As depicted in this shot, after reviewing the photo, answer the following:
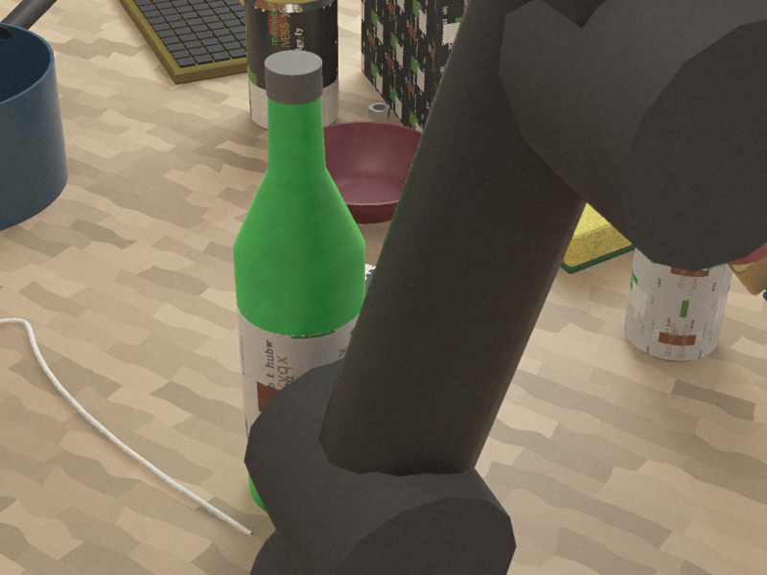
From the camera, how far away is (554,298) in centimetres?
99.7

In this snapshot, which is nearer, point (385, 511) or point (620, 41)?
point (620, 41)

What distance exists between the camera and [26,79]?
45.60 inches

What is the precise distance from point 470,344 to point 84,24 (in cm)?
97.4

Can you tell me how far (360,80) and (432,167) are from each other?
769 mm

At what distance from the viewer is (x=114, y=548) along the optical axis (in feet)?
2.542

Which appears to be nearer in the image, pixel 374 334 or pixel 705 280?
pixel 374 334

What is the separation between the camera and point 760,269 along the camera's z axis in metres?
0.630

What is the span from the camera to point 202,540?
782 mm

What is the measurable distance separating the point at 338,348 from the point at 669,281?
0.936ft

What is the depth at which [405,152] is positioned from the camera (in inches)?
44.80

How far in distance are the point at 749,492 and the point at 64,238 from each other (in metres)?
0.591

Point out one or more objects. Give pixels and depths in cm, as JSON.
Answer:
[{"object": "nut", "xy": [379, 111], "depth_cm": 123.3}]

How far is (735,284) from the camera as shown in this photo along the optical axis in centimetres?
101.7

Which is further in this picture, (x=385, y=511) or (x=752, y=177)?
(x=385, y=511)

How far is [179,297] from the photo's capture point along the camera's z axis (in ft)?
3.254

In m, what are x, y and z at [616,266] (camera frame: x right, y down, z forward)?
(0.193, -0.017, 1.035)

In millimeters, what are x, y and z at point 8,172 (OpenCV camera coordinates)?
(-314, -97, 1045)
